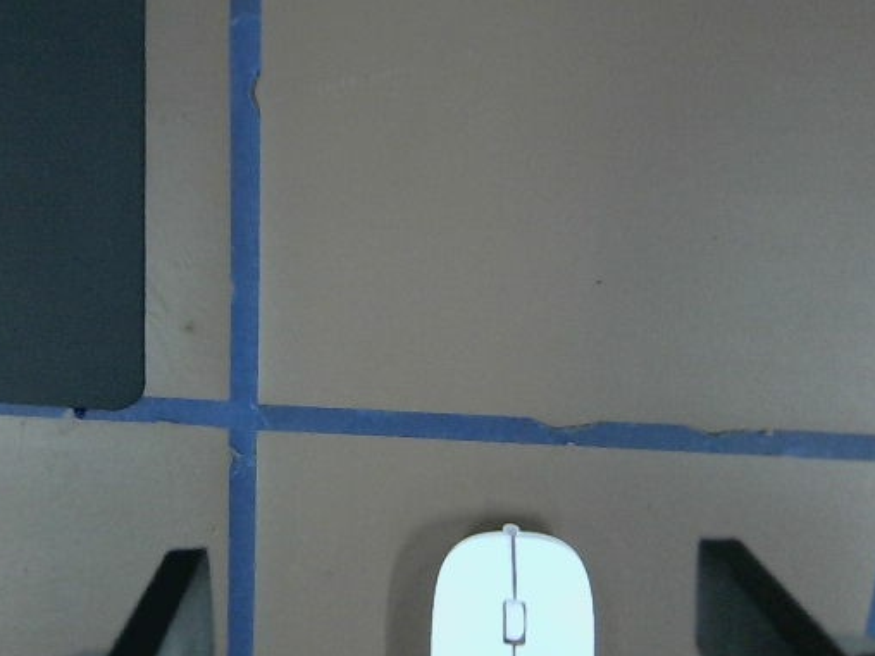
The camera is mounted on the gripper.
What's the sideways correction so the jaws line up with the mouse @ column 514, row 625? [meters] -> 0.031 to the right
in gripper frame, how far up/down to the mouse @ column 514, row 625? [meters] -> 0.076 down
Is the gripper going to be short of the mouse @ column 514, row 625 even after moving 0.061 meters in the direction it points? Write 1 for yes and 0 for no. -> 1
